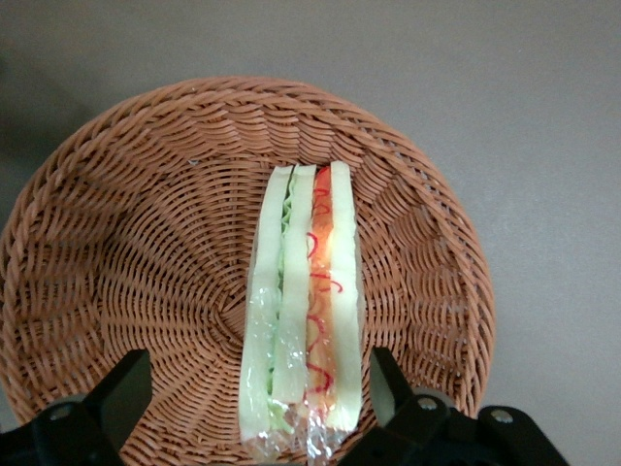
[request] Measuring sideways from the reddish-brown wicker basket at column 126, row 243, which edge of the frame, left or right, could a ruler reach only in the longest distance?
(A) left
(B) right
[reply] B
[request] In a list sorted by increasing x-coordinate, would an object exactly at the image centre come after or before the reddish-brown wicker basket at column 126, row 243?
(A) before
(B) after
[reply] B
